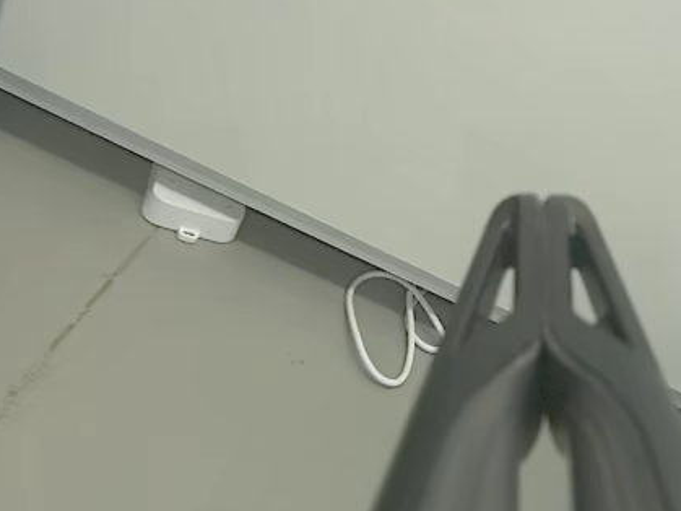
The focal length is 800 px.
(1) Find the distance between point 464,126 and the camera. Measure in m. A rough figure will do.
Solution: 0.74 m.
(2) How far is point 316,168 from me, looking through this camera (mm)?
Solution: 803 mm.
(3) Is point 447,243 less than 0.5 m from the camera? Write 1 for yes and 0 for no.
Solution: 0
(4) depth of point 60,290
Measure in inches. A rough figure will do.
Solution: 30 in.
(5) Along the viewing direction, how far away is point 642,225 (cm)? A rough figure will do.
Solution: 75 cm.
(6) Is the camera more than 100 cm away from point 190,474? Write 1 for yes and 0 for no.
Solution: 0
